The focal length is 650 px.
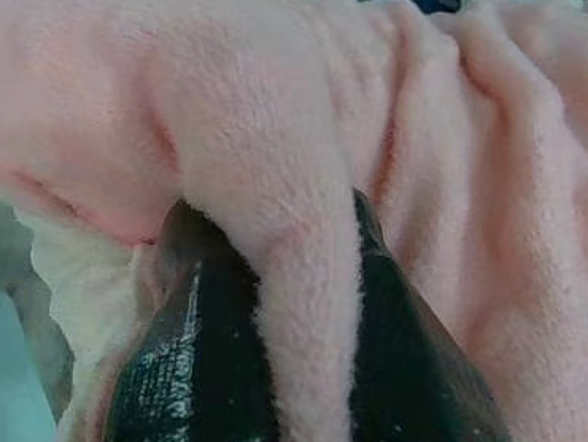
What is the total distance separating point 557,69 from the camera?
0.14 m

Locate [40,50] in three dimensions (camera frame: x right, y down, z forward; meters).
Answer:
(-0.040, -0.027, 0.097)

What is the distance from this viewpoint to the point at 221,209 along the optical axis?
0.227 ft

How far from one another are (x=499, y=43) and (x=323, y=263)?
0.328ft

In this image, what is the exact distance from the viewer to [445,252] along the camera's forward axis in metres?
0.11

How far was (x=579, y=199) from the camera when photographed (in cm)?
11.4

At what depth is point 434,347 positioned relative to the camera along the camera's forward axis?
63 mm

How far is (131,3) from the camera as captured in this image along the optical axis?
0.09 meters

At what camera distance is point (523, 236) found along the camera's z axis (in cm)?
10.5

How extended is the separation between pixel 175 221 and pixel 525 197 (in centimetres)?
6.2

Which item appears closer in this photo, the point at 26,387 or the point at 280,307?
the point at 280,307

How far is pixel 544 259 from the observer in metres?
0.10

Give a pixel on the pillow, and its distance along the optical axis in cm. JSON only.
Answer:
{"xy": [301, 323], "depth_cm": 6.1}

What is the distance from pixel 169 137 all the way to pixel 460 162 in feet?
0.19

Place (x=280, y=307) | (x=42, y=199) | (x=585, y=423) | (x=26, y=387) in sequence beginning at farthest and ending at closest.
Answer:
(x=26, y=387) > (x=42, y=199) > (x=585, y=423) > (x=280, y=307)

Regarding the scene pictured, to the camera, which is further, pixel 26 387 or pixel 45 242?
pixel 26 387

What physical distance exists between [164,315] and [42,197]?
62mm

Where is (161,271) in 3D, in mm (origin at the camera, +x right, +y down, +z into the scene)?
(-16, 6, 76)
